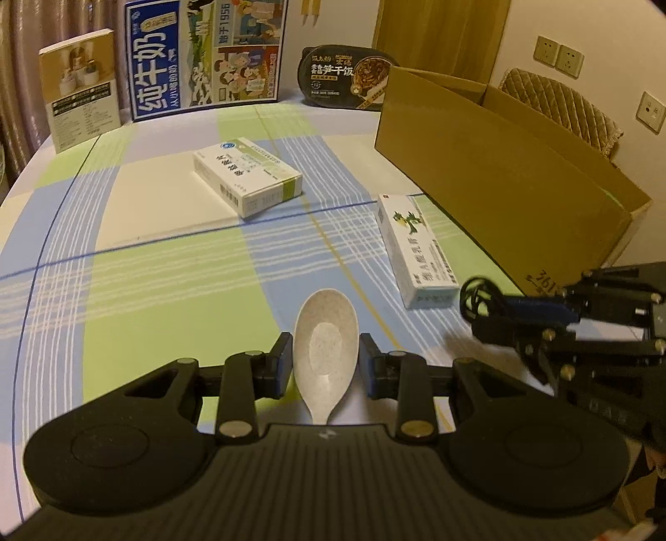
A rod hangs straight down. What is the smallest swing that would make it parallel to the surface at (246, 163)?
about 90 deg

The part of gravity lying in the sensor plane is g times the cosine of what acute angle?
about 46 deg

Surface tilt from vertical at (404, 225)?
about 87 deg

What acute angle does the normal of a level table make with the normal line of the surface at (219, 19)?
about 89 deg

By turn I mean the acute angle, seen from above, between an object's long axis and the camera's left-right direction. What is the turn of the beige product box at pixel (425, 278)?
about 81 deg

